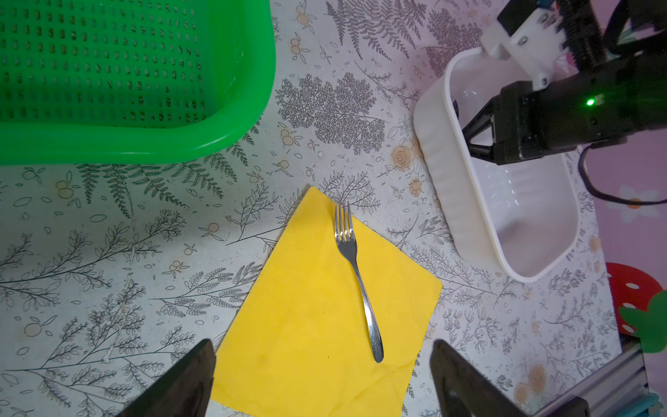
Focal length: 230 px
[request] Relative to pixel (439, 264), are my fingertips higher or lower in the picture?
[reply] Lower
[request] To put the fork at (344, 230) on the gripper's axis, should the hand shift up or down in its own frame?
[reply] Down
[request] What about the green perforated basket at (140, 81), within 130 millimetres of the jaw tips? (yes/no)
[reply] No
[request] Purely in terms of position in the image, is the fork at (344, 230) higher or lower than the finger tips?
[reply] Higher
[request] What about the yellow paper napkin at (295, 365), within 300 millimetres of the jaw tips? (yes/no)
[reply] Yes
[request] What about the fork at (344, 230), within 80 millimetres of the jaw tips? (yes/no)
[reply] No
